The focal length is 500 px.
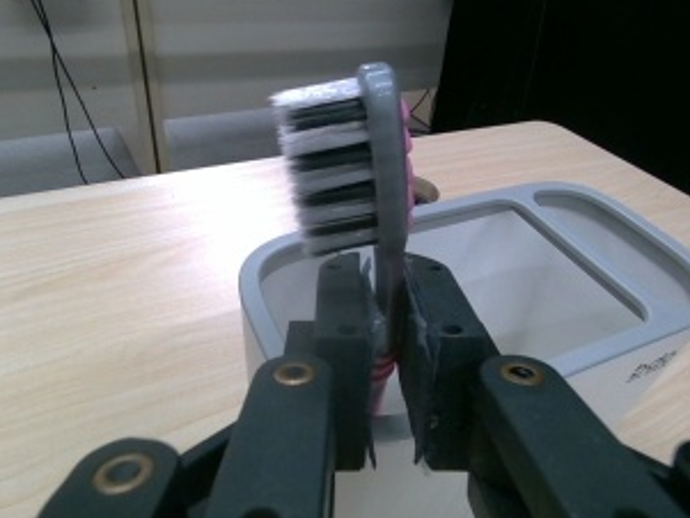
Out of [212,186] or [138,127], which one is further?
[138,127]

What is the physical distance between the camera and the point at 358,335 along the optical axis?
77mm

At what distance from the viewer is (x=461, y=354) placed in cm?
7.8

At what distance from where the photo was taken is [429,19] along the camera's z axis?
164.4cm

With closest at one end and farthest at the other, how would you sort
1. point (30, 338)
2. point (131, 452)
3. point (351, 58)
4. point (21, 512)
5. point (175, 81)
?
point (131, 452) → point (21, 512) → point (30, 338) → point (175, 81) → point (351, 58)

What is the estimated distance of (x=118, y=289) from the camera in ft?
0.95

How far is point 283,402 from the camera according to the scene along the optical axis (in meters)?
0.06

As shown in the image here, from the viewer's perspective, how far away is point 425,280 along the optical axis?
0.314ft

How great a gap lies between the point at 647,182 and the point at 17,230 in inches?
20.85

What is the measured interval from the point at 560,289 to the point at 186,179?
0.30 m

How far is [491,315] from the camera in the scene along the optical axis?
23.4 cm

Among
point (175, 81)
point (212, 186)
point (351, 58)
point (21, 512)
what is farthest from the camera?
point (351, 58)

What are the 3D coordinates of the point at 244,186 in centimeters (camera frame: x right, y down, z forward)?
(-8.1, -5.7, 39.4)

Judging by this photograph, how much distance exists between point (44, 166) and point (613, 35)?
1563 millimetres

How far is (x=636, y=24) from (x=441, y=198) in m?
0.93

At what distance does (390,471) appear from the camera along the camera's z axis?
103 mm

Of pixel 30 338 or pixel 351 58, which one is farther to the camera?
pixel 351 58

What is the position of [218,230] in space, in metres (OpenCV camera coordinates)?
(-0.088, -0.020, 0.346)

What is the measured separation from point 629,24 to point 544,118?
0.985 ft

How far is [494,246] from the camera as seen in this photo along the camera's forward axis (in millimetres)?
207

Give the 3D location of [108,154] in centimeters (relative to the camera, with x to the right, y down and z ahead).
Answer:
(-68.2, -30.1, 141.6)

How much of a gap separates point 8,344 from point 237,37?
51.66 inches
